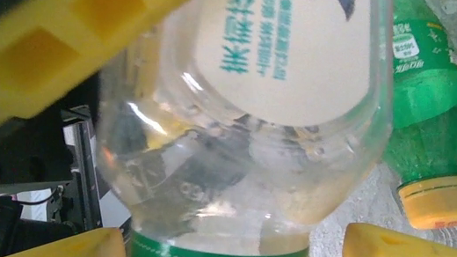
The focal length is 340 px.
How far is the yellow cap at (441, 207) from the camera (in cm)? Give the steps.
Real size ≈ 2.2 cm
Edge pixels: (437, 177), (445, 227)
Apparent size = √((445 - 437)² + (227 - 177)²) = 51 px
Distance = focal length · real size / apparent size = 340 · 2.2 / 51 = 14.7 cm
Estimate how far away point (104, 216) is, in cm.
30.0
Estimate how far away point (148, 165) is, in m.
0.063
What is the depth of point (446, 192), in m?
0.143
